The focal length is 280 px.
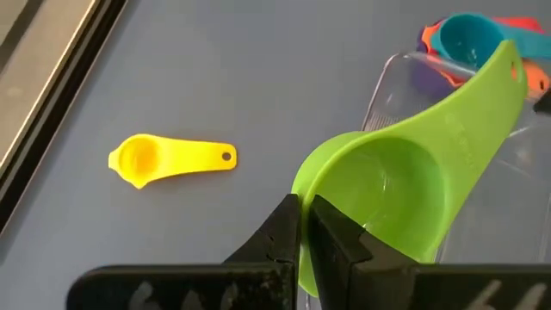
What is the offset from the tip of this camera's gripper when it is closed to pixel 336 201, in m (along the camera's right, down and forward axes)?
(0.017, 0.002, 0.021)

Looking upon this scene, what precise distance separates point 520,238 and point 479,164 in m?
0.28

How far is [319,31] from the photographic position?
35.9 cm

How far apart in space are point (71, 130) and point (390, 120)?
15.13 inches

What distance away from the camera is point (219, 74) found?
0.35 meters

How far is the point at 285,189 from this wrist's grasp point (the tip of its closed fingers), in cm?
21.0

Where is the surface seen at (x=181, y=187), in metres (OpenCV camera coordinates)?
(-0.111, 0.034, 0.319)

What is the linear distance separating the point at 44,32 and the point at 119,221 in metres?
0.26

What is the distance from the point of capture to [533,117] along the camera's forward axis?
13.26 inches

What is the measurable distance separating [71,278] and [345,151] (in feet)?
1.14

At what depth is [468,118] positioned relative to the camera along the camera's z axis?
0.11 meters

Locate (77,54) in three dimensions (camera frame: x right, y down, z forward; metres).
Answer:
(-0.245, -0.126, 0.337)

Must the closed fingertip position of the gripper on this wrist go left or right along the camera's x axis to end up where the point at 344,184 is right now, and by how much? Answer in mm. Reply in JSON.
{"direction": "right", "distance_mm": 21}

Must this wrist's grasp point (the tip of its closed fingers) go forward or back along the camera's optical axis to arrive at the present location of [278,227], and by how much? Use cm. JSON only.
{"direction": "back", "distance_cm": 3.4}

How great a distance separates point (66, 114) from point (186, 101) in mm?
147

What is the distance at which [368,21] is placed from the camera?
36.2 cm

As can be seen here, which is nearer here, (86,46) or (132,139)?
(132,139)

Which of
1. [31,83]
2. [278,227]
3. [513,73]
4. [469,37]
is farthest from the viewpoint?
[31,83]

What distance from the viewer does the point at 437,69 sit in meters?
0.29

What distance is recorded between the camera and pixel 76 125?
333mm

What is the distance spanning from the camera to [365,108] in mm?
338

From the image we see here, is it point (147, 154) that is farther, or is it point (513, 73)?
point (147, 154)

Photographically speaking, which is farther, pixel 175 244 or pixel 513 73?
pixel 175 244

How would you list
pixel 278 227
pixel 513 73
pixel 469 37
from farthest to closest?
pixel 469 37
pixel 513 73
pixel 278 227

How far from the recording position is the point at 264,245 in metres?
0.07

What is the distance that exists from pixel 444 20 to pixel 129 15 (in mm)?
381

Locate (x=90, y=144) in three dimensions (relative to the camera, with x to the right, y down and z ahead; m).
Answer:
(-0.223, -0.016, 0.329)
